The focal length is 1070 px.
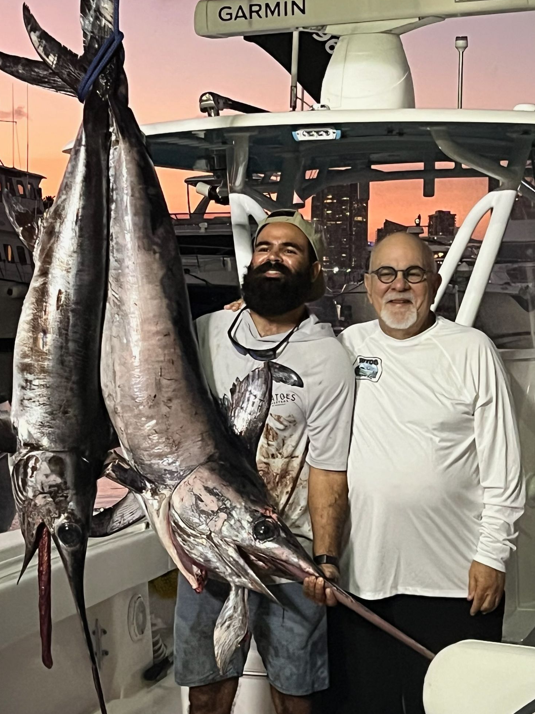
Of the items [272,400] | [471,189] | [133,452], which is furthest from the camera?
[471,189]

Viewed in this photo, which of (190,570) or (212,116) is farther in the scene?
(212,116)

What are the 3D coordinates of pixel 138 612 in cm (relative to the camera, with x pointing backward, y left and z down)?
(-312, 38, 75)

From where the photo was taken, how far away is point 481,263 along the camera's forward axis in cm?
232

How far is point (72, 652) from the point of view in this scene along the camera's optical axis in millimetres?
2908

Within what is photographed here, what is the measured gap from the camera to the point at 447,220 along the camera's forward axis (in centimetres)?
236

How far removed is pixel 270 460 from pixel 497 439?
46 centimetres

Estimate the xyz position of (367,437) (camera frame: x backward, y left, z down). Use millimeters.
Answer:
(-2146, -201, 161)

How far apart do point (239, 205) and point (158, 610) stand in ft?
4.75

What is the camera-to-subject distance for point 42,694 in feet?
9.27

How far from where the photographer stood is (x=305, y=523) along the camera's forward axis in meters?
2.11

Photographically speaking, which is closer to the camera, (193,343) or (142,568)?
(193,343)

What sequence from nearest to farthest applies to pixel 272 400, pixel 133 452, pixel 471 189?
pixel 133 452 < pixel 272 400 < pixel 471 189

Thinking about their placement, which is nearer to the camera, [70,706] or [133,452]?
[133,452]

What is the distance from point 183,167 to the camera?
245cm

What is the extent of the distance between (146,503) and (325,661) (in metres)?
0.71

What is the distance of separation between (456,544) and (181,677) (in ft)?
2.01

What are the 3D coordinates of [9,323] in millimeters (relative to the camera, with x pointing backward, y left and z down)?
(-3236, 784, -101)

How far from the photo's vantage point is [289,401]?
2.03 meters

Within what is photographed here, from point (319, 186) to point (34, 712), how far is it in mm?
1554

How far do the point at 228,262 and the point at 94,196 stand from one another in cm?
84

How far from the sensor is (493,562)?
214 centimetres

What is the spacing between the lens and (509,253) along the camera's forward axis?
7.93 feet
